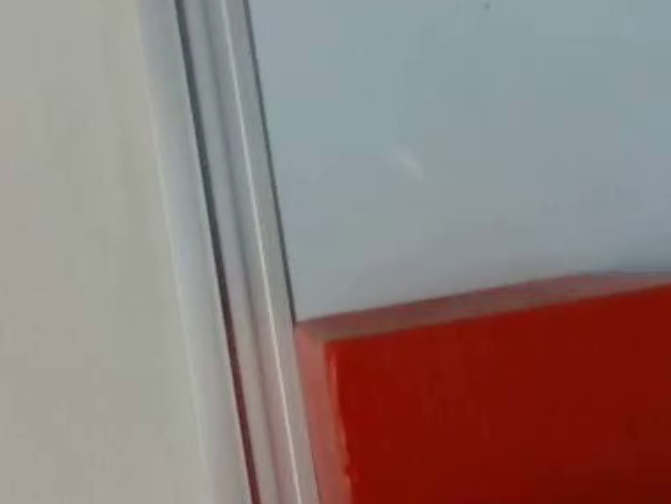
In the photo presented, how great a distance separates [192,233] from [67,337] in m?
0.03

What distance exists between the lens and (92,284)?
0.19 meters

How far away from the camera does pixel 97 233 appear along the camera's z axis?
0.615 feet

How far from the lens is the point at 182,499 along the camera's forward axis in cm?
18.6

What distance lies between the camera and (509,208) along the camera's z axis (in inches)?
7.66

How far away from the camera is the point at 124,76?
0.19 metres

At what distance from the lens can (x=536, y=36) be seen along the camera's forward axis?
0.647 feet

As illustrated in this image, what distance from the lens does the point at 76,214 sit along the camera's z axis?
0.614ft

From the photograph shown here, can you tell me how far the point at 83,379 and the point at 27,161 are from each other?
0.127ft

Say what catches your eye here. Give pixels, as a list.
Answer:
- red cube (557, 494)

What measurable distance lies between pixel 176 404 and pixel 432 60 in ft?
0.25

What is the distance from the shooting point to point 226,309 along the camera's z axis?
0.614 ft

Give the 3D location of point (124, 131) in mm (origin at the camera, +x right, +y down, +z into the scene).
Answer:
(-37, -21, 189)

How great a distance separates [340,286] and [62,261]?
0.159 ft

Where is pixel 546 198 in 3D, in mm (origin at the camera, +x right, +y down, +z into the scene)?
(38, -10, 196)
